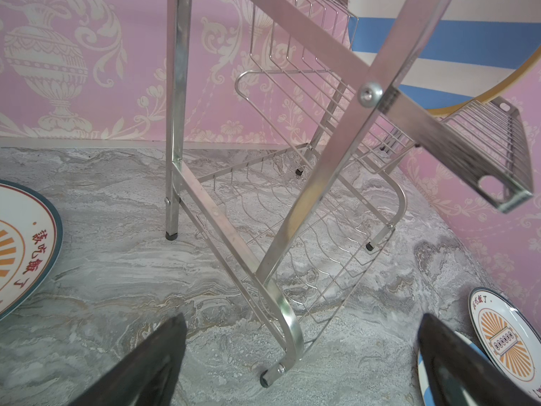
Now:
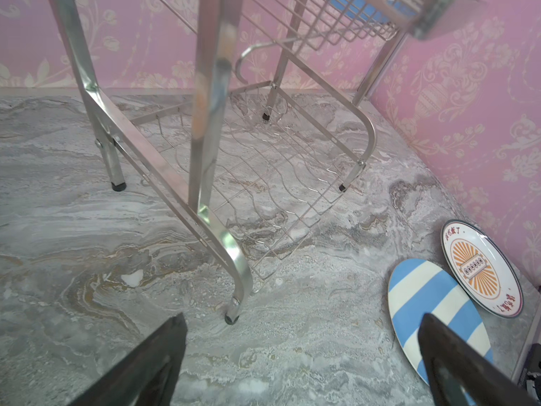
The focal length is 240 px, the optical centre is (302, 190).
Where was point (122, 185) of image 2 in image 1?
[175, 235]
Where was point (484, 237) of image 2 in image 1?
[514, 310]
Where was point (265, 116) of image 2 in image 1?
[298, 172]
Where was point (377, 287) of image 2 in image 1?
[406, 357]
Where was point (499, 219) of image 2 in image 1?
[527, 289]
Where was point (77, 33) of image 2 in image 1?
[179, 122]
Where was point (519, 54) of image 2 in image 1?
[539, 132]
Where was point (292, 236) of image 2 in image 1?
[324, 295]
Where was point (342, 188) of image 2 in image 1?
[370, 247]
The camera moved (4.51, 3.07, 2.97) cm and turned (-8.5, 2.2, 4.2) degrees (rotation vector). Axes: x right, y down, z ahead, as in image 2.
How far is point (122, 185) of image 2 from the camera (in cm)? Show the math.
Same point in image 1: (175, 235)
Lens distortion: small
Corrected for the turn = (175, 235) rotated by (8.5, -2.2, -4.2) degrees = (168, 209)
Parallax in x = 168 − 122 = 46 px
Pixels from centre = 168 − 302 = -134 px
Depth = (focal length × move right − pixels from centre × move ahead) / parallax = (240 × 4.51 − (-134) × 2.97) / 46 = (1082.4 − (-397.98)) / 46 = 1480.38 / 46 = 32.2 cm
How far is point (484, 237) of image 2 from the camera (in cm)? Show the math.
Same point in image 1: (514, 310)
Lens distortion: small, but non-square pixels can throw off triangulation
Depth by eye ≈ 56.9 cm
